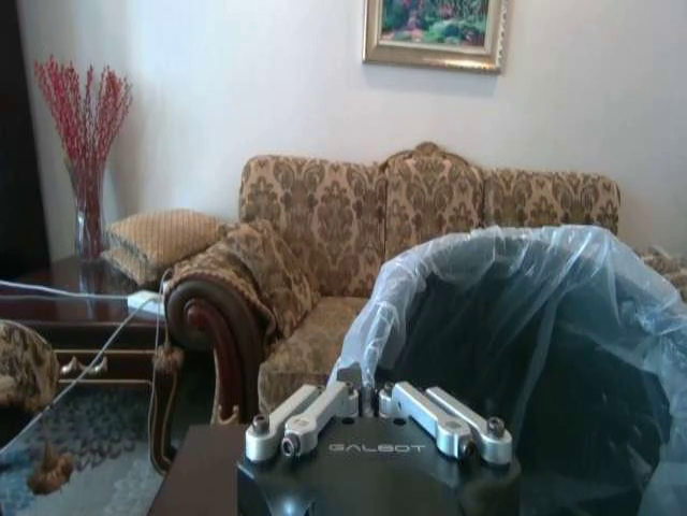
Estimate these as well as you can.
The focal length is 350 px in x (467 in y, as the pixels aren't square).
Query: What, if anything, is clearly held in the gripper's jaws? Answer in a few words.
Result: Nothing clearly visible.
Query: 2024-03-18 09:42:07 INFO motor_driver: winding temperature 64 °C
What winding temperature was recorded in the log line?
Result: The log recorded a winding temperature of 64 °C.
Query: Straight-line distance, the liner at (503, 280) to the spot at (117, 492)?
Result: About 1.61 metres
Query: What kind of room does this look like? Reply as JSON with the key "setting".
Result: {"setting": "living room"}
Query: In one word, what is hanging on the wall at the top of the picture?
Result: Painting
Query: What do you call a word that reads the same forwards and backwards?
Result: A word that reads the same in both directions is called a palindrome.
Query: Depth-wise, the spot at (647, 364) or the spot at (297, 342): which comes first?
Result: The spot at (647, 364)
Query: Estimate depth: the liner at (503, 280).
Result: About 0.26 metres
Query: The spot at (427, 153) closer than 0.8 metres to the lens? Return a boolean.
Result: False
